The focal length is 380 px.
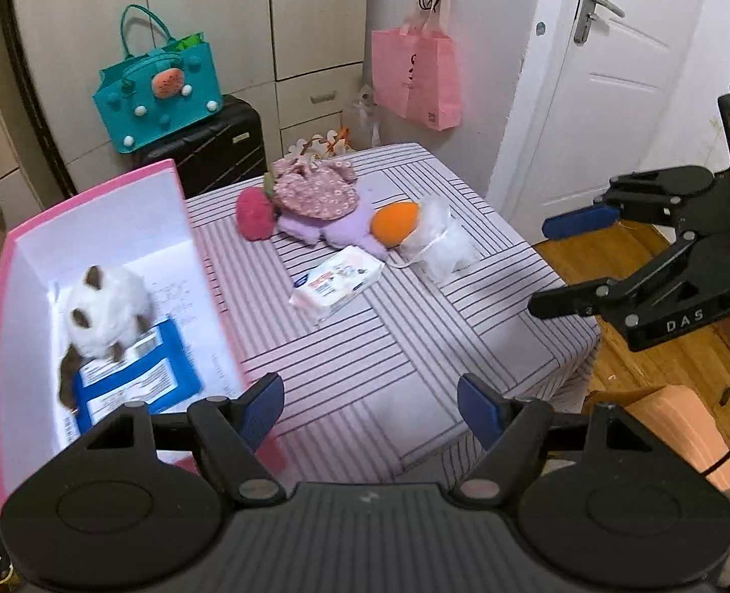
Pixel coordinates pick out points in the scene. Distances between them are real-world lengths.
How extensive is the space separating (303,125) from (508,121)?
736 mm

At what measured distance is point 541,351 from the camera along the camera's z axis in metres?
0.336

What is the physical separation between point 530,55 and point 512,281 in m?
0.622

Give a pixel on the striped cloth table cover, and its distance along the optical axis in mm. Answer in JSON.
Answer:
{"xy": [413, 344], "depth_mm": 335}

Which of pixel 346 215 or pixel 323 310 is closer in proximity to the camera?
pixel 323 310

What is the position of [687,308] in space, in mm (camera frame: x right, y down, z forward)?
(140, 6, 119)

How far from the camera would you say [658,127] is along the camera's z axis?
3.655 ft

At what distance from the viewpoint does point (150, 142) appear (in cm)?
76.2

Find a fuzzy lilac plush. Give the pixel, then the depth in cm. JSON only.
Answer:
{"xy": [343, 233], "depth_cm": 38.1}

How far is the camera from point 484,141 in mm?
899

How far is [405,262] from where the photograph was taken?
0.397 m

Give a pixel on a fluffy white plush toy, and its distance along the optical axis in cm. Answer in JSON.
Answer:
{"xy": [105, 314], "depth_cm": 25.3}

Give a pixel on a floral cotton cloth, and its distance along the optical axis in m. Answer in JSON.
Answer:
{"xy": [312, 192], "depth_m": 0.357}

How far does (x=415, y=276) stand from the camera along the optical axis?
38.5 centimetres

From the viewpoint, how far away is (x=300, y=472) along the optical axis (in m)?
0.260

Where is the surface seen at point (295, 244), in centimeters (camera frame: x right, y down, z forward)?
(-7.5, -5.6, 40.2)

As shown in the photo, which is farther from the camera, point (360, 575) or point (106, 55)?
point (106, 55)

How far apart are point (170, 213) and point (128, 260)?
0.255 feet

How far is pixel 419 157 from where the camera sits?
0.528m

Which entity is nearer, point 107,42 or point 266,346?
point 266,346

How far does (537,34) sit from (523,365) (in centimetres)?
73.9

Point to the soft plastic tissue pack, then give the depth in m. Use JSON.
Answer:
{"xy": [337, 283], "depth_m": 0.346}
